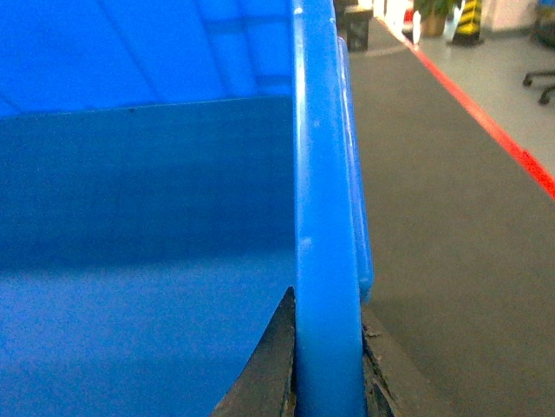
Question: How do the spot at pixel (x=385, y=181) and the spot at pixel (x=499, y=380) compare, which is closer to the camera?
Answer: The spot at pixel (x=499, y=380)

Question: The spot at pixel (x=166, y=33) is it farther from camera than the spot at pixel (x=203, y=212)? Return a boolean.
Answer: False

Question: What is the distance between the spot at pixel (x=203, y=212) and the spot at pixel (x=385, y=181), measured point to point (cm)?
Answer: 44.2 cm

